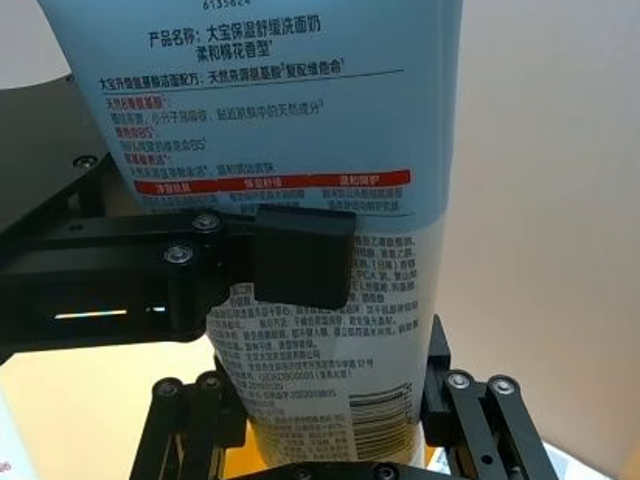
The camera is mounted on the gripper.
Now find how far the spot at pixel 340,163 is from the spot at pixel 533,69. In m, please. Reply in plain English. My estimate is 0.302 m.
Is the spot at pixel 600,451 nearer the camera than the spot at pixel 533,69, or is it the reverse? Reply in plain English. The spot at pixel 533,69 is in front.
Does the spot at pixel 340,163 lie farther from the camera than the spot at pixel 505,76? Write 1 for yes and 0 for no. 0
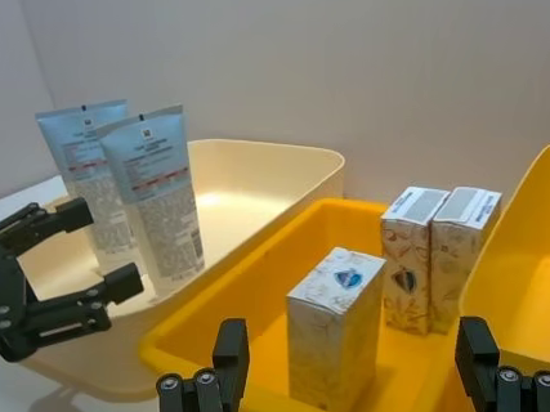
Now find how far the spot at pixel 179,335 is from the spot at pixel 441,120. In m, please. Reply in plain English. My estimate is 0.334 m.
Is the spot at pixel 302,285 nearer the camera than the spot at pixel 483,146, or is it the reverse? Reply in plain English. The spot at pixel 302,285 is in front.
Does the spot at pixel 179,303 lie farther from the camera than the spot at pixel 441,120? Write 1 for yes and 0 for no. 0
